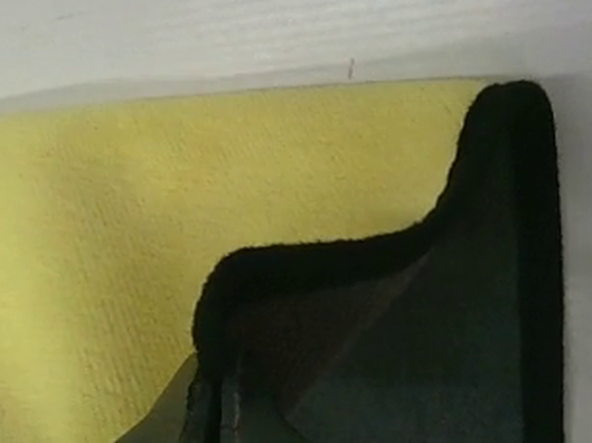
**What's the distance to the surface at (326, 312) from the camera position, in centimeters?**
about 16.9 centimeters

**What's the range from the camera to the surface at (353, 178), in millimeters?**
about 182 millimeters

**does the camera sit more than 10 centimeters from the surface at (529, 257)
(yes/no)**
yes

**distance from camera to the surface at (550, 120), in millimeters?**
about 181 millimeters

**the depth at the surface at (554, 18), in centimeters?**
about 17.8 centimeters

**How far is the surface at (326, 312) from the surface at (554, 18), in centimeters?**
about 8.4 centimeters

